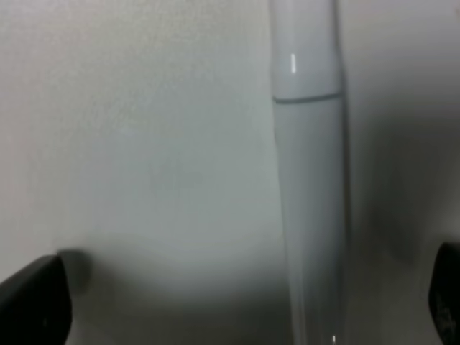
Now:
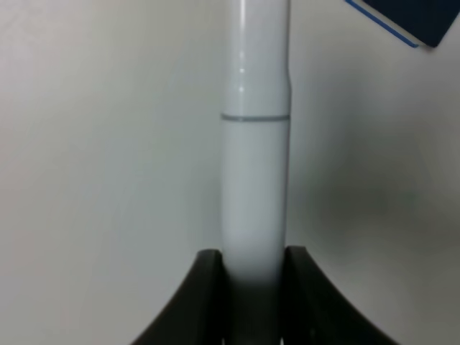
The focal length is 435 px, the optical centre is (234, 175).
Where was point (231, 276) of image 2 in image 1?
on the gripper
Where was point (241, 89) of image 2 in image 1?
moved
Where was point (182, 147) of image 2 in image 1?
[235, 176]
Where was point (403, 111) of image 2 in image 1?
out of view
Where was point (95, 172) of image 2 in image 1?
[33, 174]
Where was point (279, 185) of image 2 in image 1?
moved
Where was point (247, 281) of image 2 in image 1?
moved
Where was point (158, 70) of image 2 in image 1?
out of view
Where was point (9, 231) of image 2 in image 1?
out of view
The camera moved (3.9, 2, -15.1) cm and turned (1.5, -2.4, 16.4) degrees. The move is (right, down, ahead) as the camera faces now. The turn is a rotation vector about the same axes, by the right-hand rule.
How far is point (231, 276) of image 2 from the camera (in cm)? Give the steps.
Match in image 1: it moves with the camera, so can't triangulate
Estimated depth ~ 10.6 cm
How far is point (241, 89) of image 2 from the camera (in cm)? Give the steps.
Match in image 1: it moved, so can't triangulate
Estimated depth ~ 10.1 cm
